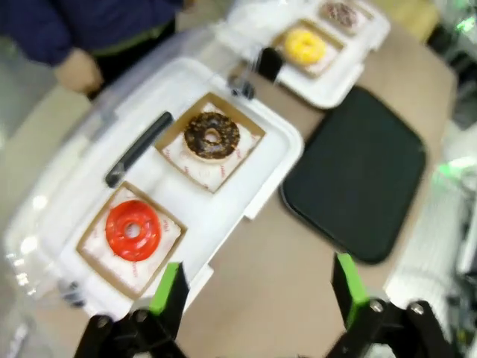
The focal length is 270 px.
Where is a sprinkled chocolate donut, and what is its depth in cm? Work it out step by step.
Location: (211, 134)
Edge pixels: (188, 123), (234, 149)
Apparent size = sqrt((234 - 188)^2 + (149 - 123)^2) = 53 px
True size: about 8.8 cm
Depth = focal length * true size / apparent size = 270 * 8.8 / 53 = 44.8 cm
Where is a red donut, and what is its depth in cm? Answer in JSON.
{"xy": [133, 214], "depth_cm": 38.0}
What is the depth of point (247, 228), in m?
0.438
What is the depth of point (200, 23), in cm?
153.6
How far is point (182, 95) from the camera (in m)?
0.287
